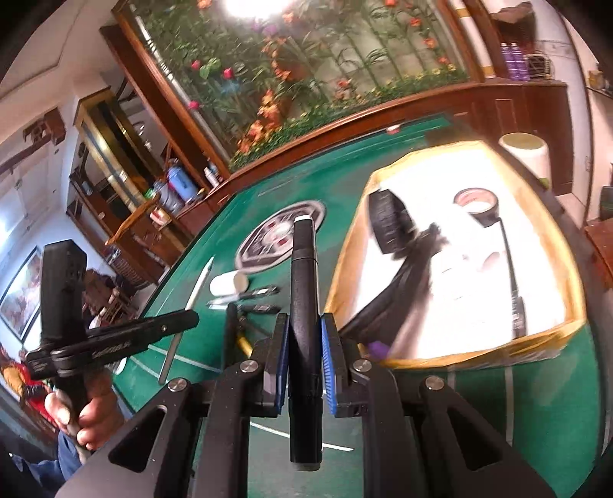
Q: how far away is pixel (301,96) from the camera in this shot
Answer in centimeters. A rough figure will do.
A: 117cm
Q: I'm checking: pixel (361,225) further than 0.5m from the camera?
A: No
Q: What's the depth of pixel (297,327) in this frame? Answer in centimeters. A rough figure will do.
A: 11cm
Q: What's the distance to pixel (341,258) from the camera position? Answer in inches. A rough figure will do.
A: 9in
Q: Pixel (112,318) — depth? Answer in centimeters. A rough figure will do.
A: 238cm
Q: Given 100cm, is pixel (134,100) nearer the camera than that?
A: No
